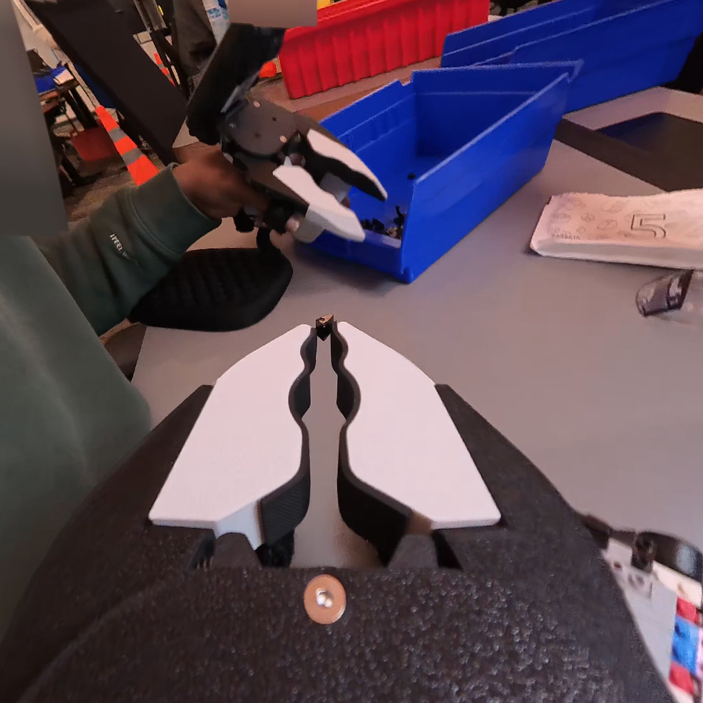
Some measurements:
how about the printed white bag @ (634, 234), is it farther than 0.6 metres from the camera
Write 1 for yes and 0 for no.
0

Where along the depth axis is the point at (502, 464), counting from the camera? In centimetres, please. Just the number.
7.7

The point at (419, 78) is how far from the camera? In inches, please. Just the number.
19.3

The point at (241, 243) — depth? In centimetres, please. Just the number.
47.0

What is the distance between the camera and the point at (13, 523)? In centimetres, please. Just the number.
15.9

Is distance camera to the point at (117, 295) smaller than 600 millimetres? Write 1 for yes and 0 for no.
1

